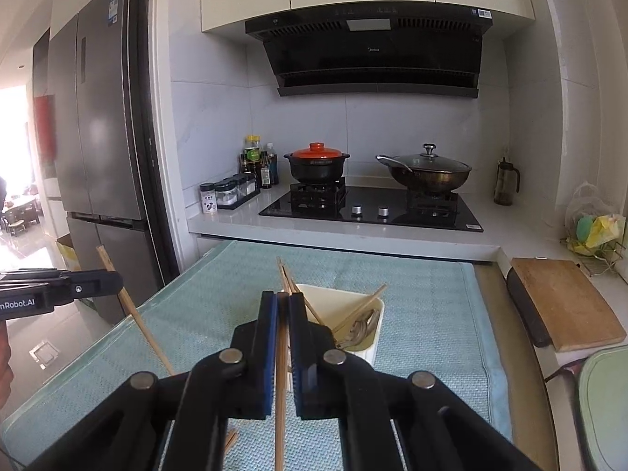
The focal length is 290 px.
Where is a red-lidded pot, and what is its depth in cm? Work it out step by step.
Pixel: (317, 164)
Edges: (289, 163), (343, 163)
Size in the image = 343 − 289 = 54 px
Actual size ≈ 20.0 cm
Distance from the camera = focal length × actual size / size in the image = 290 × 20.0 / 54 = 107.4 cm
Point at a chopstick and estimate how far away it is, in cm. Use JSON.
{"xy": [369, 299], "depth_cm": 40.6}
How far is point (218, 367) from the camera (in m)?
0.069
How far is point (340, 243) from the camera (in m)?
0.800
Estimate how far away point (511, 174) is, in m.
0.863
